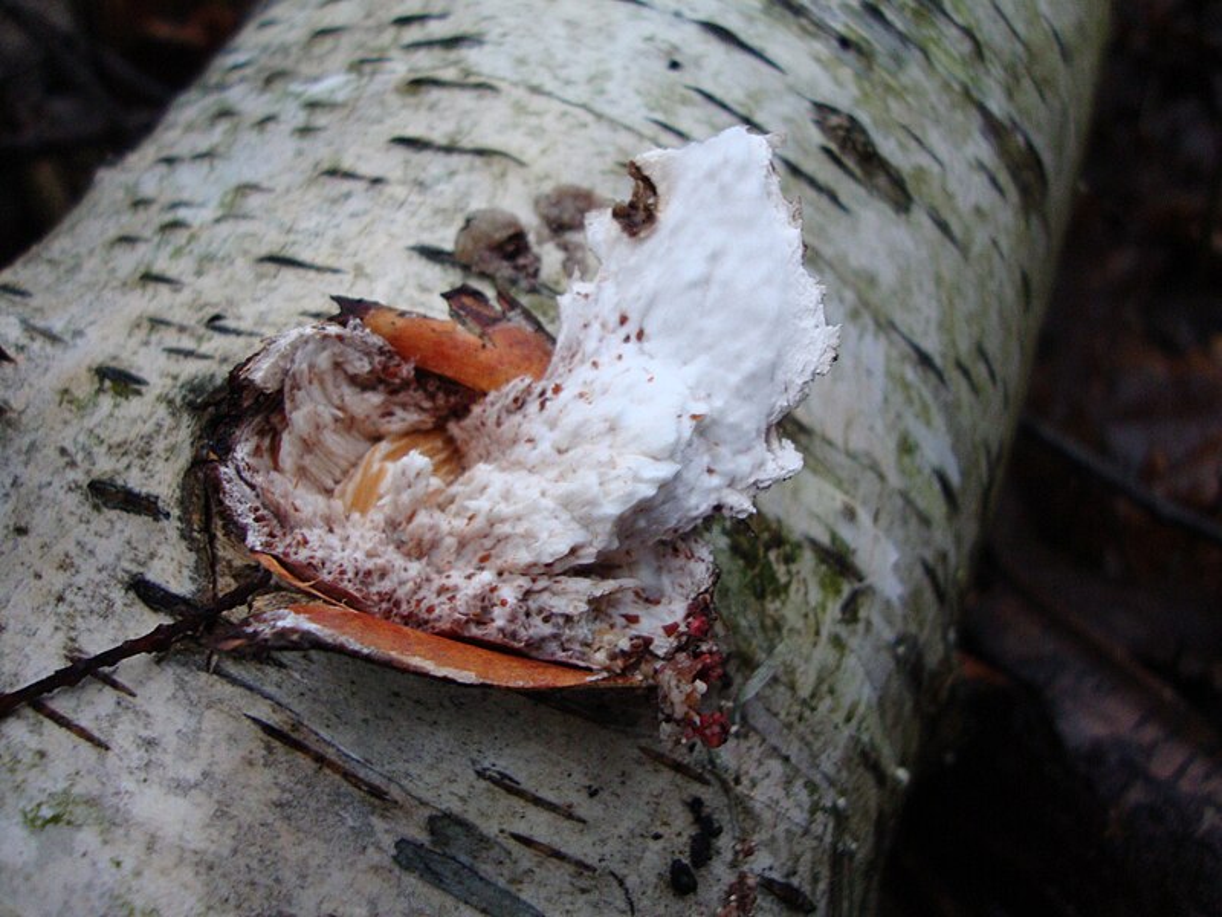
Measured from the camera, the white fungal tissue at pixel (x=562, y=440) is 13.1 centimetres away.
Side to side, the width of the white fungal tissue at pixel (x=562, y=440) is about 4.4 centimetres.
